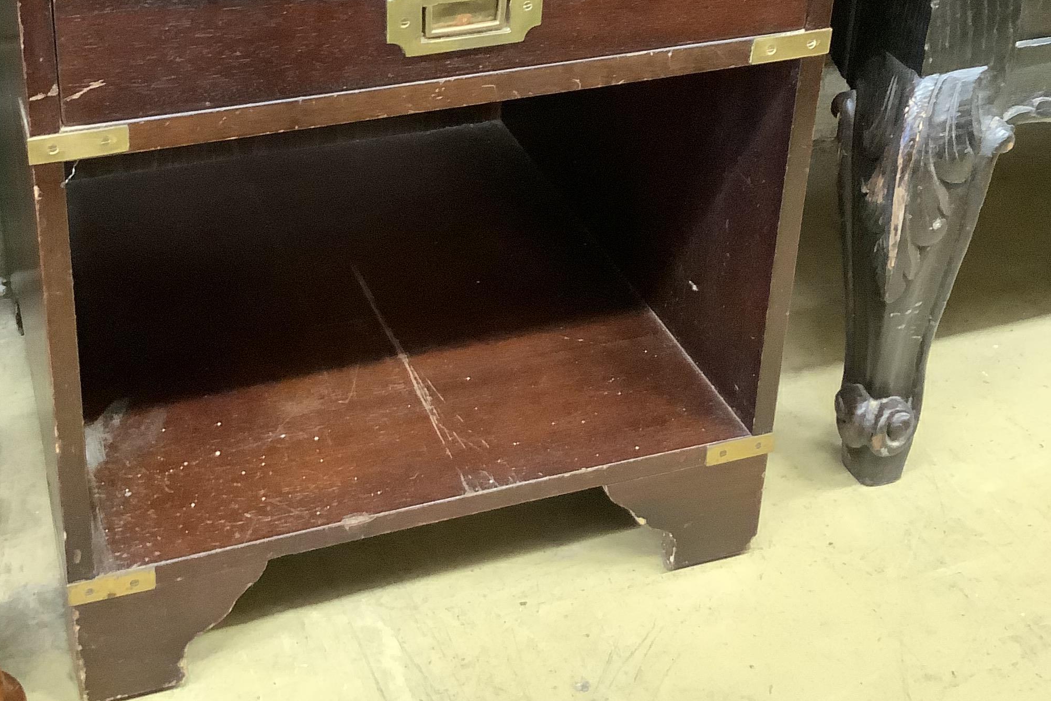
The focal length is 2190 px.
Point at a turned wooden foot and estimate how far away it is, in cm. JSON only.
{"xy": [903, 238], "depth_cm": 125.2}
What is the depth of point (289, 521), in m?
1.19
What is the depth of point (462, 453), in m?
1.25
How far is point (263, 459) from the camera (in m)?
1.24
